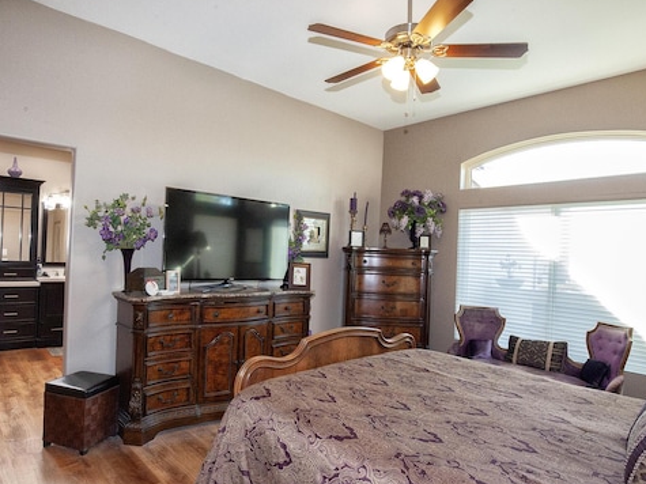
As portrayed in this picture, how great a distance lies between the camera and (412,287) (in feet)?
14.9

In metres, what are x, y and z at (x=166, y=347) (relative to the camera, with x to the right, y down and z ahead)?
(-1.22, 0.82, 2.97)

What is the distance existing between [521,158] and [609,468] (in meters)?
3.78

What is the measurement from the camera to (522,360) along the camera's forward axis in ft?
12.0

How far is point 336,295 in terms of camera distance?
5.02 metres

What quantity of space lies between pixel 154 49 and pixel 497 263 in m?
4.10

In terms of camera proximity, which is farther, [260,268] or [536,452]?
[260,268]

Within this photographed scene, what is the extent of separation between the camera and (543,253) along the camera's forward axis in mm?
4267

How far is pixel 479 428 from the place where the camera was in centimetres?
155

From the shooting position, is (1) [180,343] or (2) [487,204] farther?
(2) [487,204]

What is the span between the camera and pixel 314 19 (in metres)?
2.94

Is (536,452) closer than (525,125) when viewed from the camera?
Yes

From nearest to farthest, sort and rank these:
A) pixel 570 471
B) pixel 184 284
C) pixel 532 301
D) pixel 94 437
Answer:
pixel 570 471
pixel 94 437
pixel 184 284
pixel 532 301

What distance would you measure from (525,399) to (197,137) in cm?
327

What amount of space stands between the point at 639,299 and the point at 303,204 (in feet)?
10.8

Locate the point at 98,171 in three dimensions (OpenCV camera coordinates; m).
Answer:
(-1.83, -0.57, 3.08)

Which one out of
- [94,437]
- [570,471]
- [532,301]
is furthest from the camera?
[532,301]

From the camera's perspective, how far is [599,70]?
3713mm

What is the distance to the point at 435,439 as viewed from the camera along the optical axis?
1.41 meters

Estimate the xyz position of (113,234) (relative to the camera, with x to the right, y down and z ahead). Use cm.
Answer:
(-163, -6, 294)

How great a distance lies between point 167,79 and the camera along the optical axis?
3.47 m

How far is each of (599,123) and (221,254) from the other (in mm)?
3754

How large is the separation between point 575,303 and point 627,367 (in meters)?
0.66
